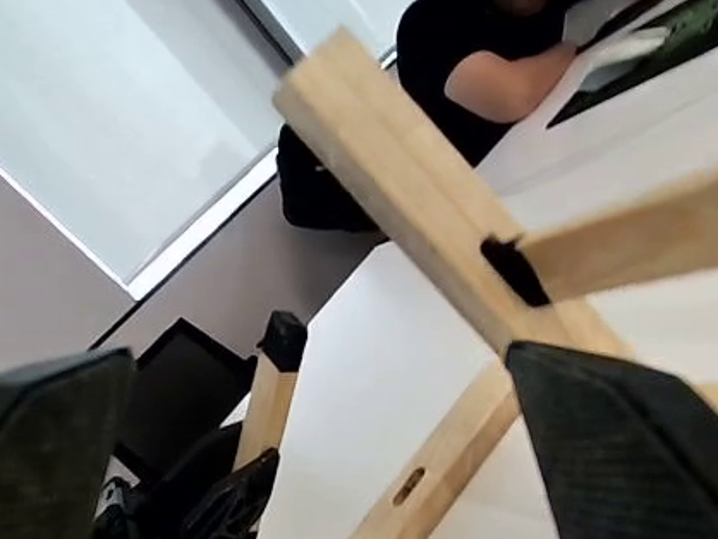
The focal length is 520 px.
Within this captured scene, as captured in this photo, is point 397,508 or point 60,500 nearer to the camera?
point 60,500

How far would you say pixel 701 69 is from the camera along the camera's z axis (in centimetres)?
61.0

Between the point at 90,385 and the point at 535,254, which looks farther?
the point at 535,254

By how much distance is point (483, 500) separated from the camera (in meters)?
0.287

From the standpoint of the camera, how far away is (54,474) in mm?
61

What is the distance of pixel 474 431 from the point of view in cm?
31.7

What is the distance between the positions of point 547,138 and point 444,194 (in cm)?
65.3

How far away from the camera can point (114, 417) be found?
7.8 centimetres

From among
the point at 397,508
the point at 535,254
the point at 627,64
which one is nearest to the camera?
the point at 535,254

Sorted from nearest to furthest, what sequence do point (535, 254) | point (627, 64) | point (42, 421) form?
point (42, 421) < point (535, 254) < point (627, 64)

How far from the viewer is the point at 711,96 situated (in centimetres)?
53.7

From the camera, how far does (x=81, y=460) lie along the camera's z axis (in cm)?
6.8

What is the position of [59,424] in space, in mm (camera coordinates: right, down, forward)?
(-40, 21, 64)

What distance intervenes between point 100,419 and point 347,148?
138mm

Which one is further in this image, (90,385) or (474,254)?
(474,254)

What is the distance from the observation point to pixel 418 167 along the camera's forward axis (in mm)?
198

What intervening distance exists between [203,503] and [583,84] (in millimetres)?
796

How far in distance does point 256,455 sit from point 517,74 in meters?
0.904

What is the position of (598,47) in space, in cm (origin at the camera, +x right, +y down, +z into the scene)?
(40.5, -37.5, 101.3)

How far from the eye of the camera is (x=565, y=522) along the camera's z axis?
0.078 m

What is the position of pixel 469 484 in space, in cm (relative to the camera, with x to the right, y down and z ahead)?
(6.6, 12.8, 30.4)

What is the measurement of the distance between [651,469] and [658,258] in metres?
0.103

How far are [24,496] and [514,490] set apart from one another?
0.895 feet
